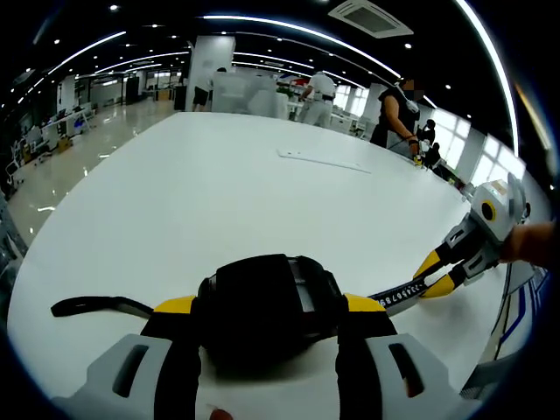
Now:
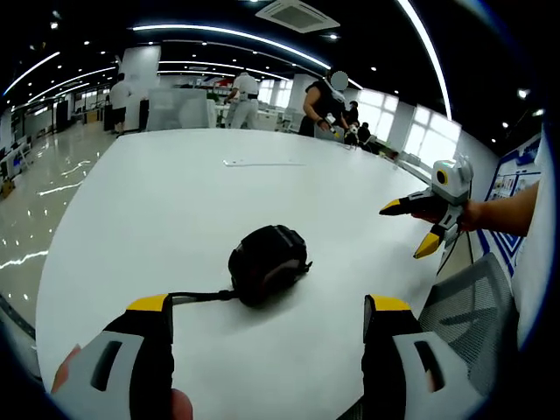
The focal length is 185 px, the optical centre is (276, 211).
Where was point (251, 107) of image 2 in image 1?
[325, 108]
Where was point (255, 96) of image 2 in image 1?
[329, 98]
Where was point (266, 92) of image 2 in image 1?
[342, 97]
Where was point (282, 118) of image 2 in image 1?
[355, 126]
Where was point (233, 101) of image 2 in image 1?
[307, 99]
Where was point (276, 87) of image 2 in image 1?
[352, 94]
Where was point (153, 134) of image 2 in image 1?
[212, 114]
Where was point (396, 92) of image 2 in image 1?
[469, 116]
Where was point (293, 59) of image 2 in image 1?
[368, 66]
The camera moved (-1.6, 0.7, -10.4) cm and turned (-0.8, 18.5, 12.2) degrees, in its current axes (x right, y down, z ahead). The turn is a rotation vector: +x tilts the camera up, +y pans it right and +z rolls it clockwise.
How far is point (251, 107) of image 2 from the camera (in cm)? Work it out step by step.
Same point in image 1: (325, 108)
Lens distortion: too large to triangulate
Estimated depth: about 242.2 cm
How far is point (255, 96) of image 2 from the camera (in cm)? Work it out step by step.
Same point in image 1: (329, 98)
Lens distortion: too large to triangulate
Estimated depth: about 236.8 cm
